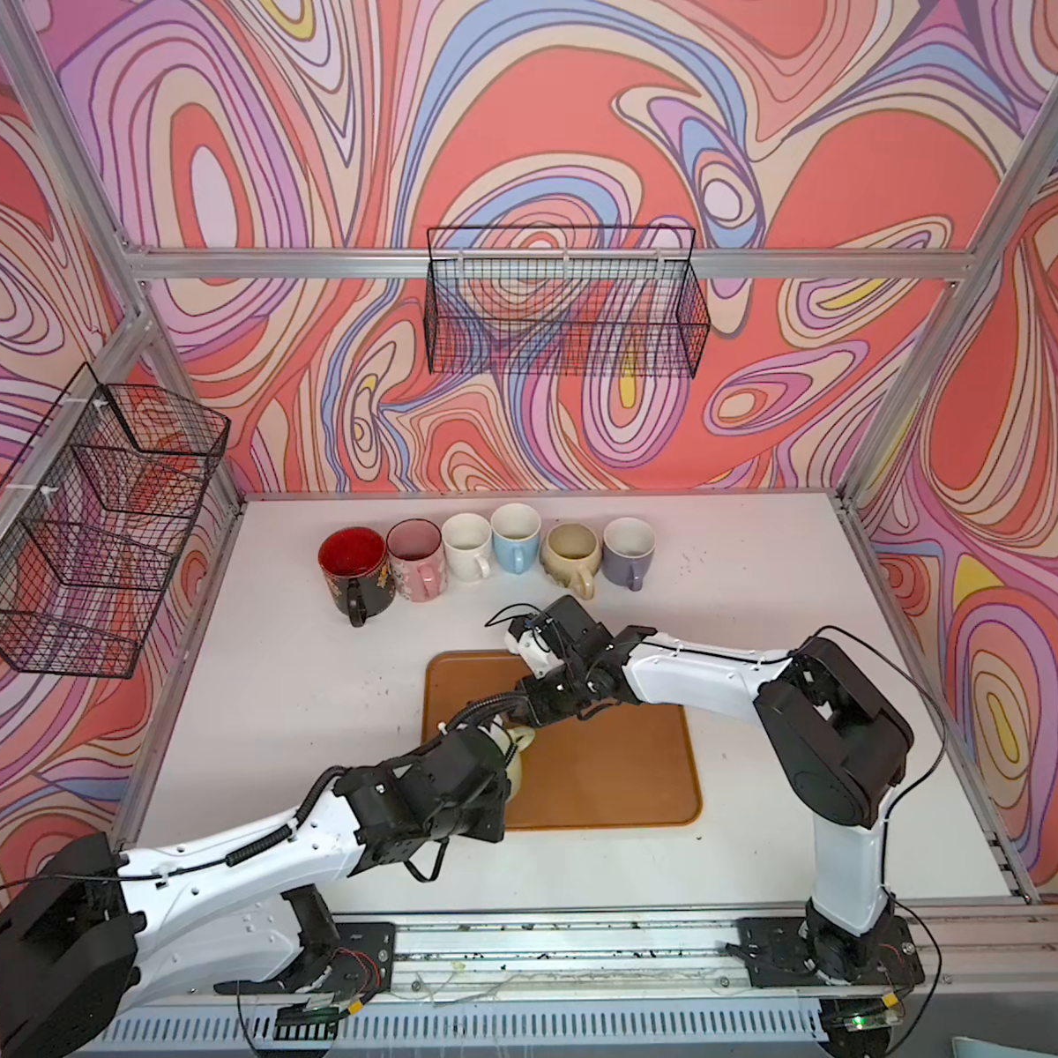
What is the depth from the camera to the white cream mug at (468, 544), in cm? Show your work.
Opposite edges: (468, 510), (468, 577)
Real size ~ 10.9 cm
Apparent size = 577 - 510 = 67 px
Focal length ~ 650 px
Distance = focal length * real size / apparent size = 650 * 10.9 / 67 = 105.7 cm
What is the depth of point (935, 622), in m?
1.03
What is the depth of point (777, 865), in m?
0.83
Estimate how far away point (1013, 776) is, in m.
0.87
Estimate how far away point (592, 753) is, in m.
0.91
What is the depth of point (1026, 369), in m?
0.84
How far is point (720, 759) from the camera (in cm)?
90.6
